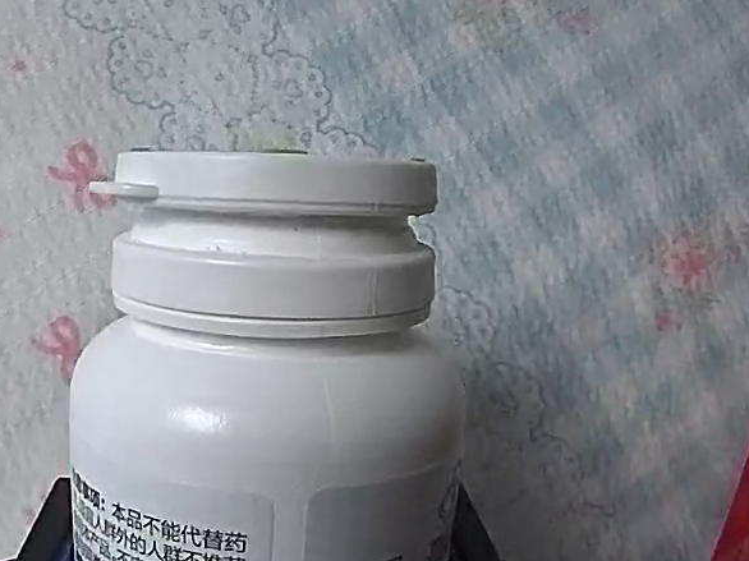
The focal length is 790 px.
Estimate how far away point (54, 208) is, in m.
0.162
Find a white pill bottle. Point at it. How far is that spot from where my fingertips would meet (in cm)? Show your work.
Where the fingertips would meet: pixel (259, 508), depth ≈ 13.1 cm
White pill bottle: pixel (263, 422), depth ≈ 7.4 cm
Forward = object depth − fingertip depth = 7.4 − 13.1 = -5.7 cm
Right of the fingertips ≈ 0.0 cm
Down from the fingertips ≈ -2.3 cm
Distance = √(forward² + right² + down²) = √((-5.7)² + 0.0² + (-2.3)²) = 6.1 cm
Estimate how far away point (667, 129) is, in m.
0.166
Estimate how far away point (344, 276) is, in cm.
7.8
